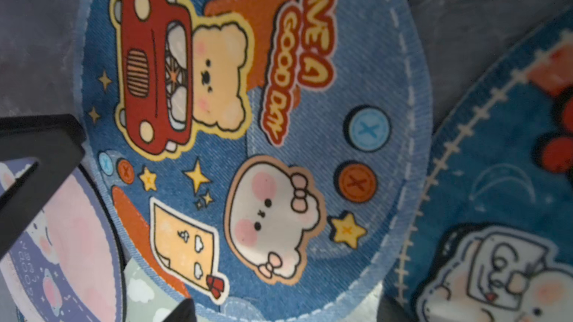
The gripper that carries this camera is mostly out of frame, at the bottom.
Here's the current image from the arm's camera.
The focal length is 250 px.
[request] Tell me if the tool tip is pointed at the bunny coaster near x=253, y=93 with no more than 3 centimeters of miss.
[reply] no
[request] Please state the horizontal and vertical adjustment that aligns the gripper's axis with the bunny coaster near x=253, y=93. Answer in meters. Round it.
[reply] 0.01 meters left; 0.07 meters up
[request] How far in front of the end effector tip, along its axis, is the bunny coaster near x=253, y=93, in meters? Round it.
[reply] 0.04 meters
